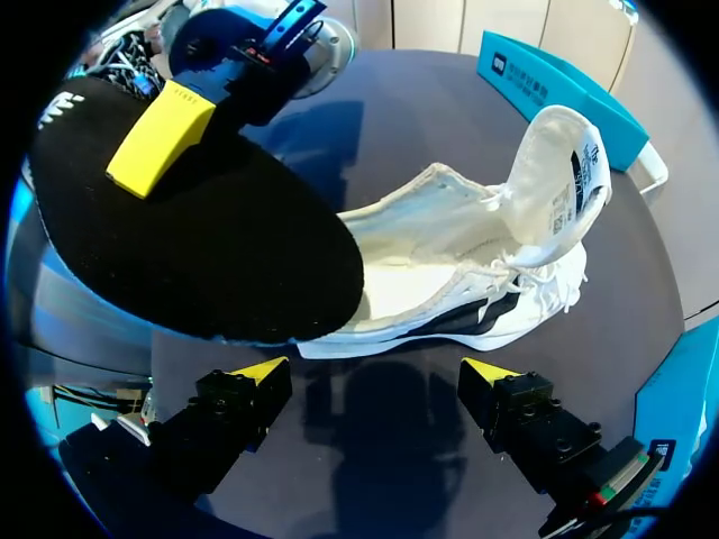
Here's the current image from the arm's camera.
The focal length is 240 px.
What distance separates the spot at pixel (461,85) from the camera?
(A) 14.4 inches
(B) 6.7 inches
(A) 14.4 inches
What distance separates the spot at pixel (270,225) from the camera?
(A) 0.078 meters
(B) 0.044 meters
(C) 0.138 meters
(A) 0.078 meters
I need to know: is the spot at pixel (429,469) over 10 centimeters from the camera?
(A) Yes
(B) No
(A) Yes
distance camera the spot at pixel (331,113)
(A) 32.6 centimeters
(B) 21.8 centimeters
(A) 32.6 centimeters
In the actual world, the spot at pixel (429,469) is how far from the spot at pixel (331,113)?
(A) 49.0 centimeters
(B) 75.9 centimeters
(A) 49.0 centimeters
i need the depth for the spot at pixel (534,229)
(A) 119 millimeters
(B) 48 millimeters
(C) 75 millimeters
(A) 119 millimeters
